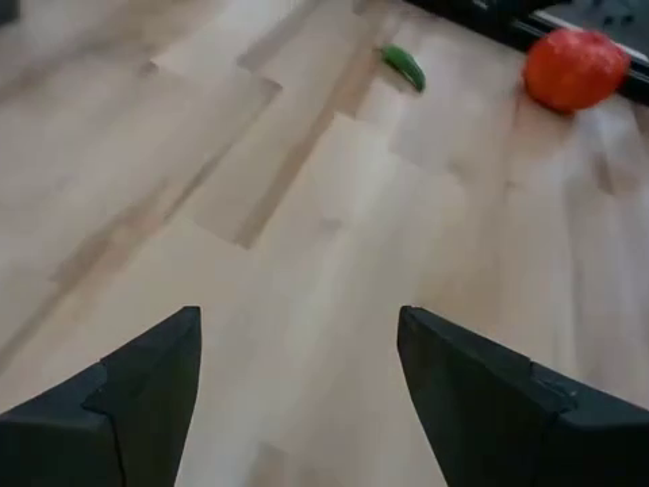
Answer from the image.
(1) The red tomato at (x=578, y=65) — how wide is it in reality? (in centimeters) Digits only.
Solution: 7.9
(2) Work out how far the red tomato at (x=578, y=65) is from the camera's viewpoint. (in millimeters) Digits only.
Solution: 375
